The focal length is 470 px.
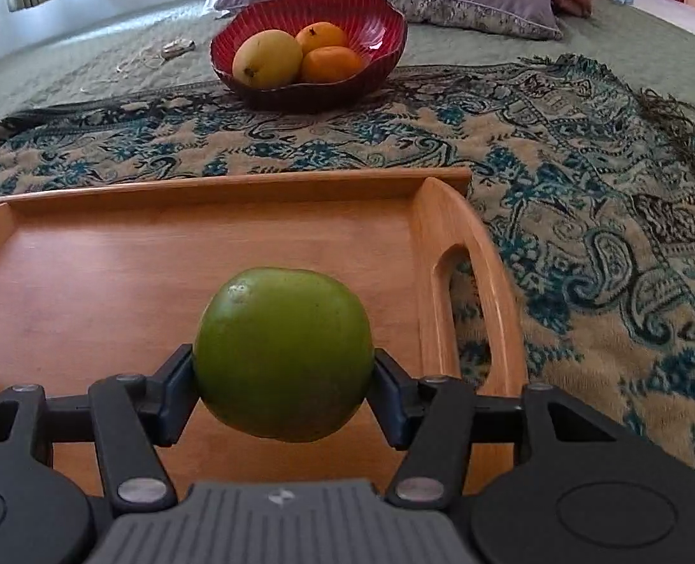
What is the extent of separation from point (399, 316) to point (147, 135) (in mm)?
334

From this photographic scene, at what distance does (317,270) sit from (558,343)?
0.424ft

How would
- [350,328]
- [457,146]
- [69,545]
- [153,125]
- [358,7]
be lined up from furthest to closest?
[358,7] > [153,125] > [457,146] > [350,328] > [69,545]

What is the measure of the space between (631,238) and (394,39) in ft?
1.067

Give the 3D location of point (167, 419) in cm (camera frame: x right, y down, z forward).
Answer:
(-3.6, 2.9, 9.1)

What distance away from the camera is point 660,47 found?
2.016 feet

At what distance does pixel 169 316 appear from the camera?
233mm

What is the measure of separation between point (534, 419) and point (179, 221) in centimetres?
26.6

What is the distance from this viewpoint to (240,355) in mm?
109

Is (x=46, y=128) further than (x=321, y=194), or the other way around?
(x=46, y=128)

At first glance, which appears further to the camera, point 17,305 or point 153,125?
point 153,125

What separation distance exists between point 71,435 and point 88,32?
1602mm

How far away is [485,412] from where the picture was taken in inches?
3.51

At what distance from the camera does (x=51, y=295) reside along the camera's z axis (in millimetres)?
247

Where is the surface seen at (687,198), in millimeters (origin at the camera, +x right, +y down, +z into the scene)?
(259, -54, 287)

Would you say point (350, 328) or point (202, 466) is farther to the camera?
point (202, 466)

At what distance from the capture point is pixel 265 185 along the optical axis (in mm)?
293

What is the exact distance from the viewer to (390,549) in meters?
0.049

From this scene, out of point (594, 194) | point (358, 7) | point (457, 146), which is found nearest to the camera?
point (594, 194)

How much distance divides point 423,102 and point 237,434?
0.362 metres

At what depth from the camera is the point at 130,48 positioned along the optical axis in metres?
0.821

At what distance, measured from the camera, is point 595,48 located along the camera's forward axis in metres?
0.600

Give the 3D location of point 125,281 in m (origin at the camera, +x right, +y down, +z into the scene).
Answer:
(-0.128, 0.001, 0.255)
